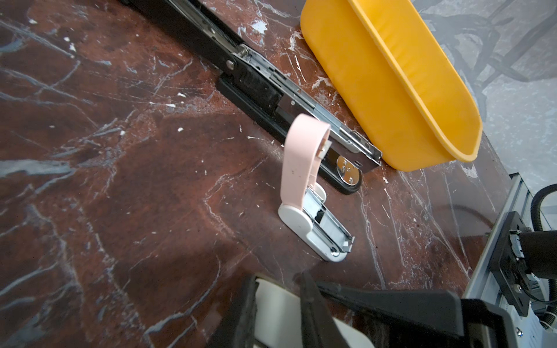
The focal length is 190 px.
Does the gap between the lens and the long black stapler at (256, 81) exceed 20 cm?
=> nope
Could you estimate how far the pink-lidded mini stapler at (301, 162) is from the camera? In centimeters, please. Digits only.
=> 9.4
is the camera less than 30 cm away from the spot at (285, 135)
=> yep
